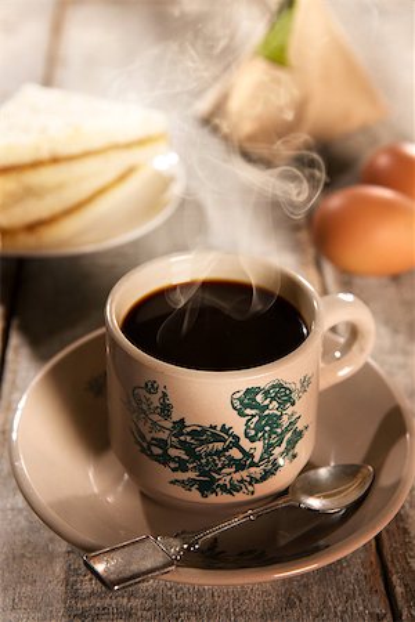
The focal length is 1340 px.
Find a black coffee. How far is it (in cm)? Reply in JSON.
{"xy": [215, 325], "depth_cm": 52.3}
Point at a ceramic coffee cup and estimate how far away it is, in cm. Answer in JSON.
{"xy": [224, 404], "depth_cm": 48.3}
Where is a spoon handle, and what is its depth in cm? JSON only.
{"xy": [158, 550], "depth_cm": 46.8}
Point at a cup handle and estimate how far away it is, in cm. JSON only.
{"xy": [353, 342], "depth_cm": 54.6}
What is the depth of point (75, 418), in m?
0.56
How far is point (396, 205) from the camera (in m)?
0.71
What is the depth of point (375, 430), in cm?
54.1
